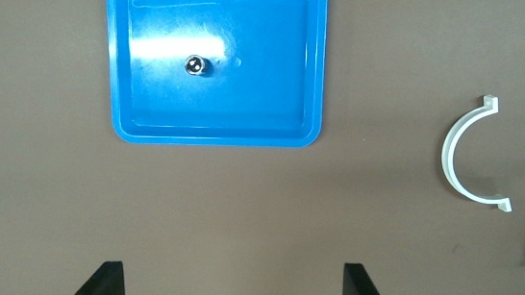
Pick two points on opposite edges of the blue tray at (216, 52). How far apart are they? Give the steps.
Physical size ≈ 33.1 cm
Edge pixels: (109, 55), (323, 60)
Apparent size = √((323 − 109)² + (60 − 55)²) = 214 px
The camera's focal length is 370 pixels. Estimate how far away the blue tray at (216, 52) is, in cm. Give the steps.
Depth = focal length × physical size ÷ apparent size = 370 × 33.1 ÷ 214 = 57.2 cm
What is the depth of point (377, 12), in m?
0.58
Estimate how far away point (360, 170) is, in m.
0.63
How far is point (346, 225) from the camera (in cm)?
65.0
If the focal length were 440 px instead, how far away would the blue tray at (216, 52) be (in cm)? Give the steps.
Depth = focal length × physical size ÷ apparent size = 440 × 33.1 ÷ 214 = 68.1 cm
